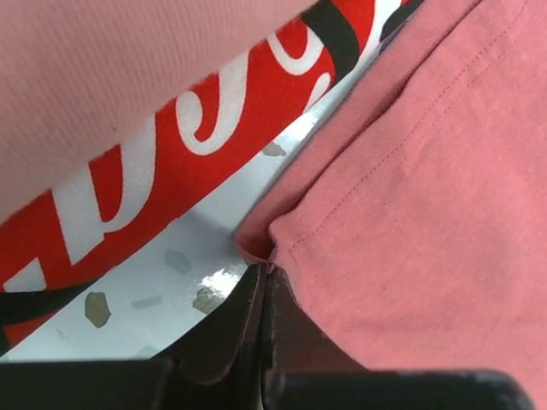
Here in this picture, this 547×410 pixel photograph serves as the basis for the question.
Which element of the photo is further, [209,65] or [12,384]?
[209,65]

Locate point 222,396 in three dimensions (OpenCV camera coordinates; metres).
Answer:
(-0.006, 0.021, 0.047)

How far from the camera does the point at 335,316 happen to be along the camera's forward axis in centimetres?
17.4

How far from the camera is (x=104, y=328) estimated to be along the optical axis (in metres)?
0.156

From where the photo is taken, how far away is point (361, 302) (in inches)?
6.85

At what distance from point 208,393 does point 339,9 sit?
7.8 cm

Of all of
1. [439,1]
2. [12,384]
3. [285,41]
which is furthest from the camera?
[439,1]

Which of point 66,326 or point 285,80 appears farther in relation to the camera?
point 66,326

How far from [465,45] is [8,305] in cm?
16.0

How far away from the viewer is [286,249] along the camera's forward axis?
0.521 ft

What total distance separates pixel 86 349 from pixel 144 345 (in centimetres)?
2.0

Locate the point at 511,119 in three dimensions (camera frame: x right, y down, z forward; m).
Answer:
(0.096, -0.034, 0.169)

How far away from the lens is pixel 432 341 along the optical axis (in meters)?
0.184

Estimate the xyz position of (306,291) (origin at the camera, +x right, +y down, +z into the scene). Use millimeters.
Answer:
(13, 33, 167)

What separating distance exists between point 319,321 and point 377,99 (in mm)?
88

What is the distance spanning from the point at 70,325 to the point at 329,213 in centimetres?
9.9

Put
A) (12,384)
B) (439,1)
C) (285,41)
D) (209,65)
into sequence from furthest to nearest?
(439,1)
(285,41)
(209,65)
(12,384)

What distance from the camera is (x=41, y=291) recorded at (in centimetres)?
7.7

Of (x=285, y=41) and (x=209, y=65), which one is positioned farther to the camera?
(x=285, y=41)

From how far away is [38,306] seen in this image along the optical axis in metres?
0.079

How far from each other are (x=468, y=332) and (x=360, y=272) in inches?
2.37

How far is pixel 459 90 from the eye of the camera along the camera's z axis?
159mm

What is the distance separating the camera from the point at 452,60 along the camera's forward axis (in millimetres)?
155
